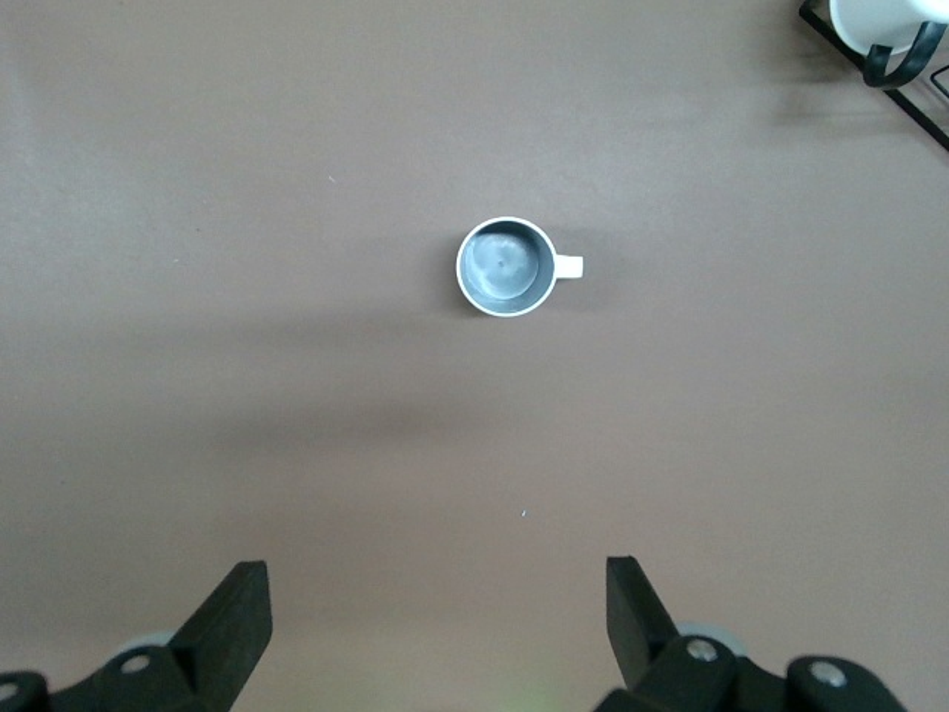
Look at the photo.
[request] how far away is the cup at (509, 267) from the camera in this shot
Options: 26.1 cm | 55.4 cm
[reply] 55.4 cm
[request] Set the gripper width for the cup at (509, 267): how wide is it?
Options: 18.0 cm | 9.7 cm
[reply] 9.7 cm
